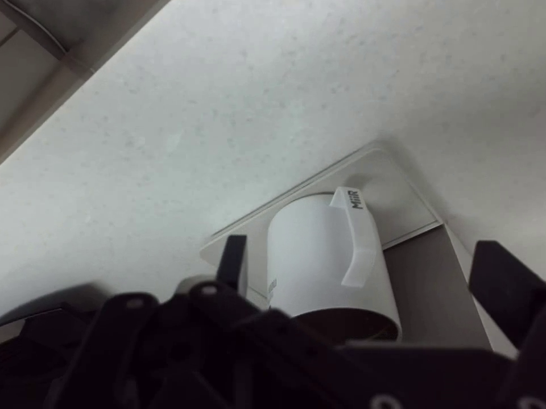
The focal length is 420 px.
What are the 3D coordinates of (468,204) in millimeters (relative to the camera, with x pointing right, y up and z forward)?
(163, 0, 342)

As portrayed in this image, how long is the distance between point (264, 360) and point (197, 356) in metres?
0.03

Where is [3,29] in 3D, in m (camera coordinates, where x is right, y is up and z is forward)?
(-0.636, 0.413, 1.005)

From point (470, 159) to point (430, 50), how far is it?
0.10m

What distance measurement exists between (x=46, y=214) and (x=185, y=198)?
0.12 meters

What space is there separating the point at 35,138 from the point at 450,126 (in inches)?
11.66

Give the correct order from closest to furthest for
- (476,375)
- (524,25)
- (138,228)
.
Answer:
(476,375) < (524,25) < (138,228)

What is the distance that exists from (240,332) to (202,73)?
211mm

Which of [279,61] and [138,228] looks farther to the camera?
[138,228]

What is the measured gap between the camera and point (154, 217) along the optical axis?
0.36 m

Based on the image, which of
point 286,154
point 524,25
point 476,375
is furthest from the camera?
point 286,154

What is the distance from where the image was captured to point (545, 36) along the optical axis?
246mm

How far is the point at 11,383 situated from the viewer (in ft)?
1.65

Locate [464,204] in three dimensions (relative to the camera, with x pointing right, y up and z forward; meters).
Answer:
(0.159, 0.000, 0.342)

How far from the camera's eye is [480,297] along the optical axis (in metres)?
0.15

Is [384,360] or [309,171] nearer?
[384,360]

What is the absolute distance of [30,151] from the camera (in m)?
0.32

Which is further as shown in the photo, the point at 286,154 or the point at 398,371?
the point at 286,154

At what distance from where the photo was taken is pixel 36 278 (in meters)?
0.43

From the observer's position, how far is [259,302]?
41.9cm

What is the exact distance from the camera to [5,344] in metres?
0.44

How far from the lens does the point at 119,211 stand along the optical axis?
357 mm

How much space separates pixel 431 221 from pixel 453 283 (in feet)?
0.17
